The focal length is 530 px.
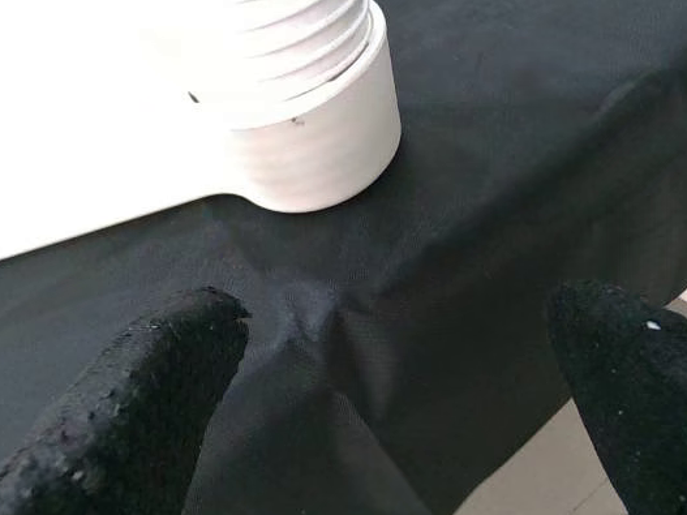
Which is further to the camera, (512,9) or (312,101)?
(512,9)

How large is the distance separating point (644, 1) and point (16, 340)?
0.30m

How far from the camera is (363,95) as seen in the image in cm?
17.2

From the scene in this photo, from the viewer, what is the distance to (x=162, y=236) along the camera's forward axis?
22.0cm

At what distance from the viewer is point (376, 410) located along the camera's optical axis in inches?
7.49

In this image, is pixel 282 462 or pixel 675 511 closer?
pixel 675 511

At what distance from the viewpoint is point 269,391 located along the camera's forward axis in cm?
17.5

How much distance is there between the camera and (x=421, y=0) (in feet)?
0.87

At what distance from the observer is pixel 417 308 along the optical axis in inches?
7.29

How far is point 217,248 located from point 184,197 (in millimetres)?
34

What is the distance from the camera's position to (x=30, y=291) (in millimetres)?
224

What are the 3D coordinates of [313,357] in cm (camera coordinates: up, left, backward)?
(-3.4, 1.0, -17.7)

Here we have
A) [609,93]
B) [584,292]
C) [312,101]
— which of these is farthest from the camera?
[609,93]

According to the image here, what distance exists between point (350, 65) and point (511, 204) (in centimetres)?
7.7

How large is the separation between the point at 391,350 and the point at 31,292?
154 millimetres

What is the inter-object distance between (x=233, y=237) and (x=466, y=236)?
0.293ft

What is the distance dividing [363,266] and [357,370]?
36 mm

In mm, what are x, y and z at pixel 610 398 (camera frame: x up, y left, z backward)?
(-22, -42, -81)

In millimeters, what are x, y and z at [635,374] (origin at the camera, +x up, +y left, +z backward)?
(-17, -42, -76)

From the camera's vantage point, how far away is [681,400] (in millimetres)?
67

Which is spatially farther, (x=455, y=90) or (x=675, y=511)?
(x=455, y=90)

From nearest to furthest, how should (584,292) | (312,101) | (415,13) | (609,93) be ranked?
(584,292) → (312,101) → (609,93) → (415,13)

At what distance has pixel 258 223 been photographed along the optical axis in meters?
0.21
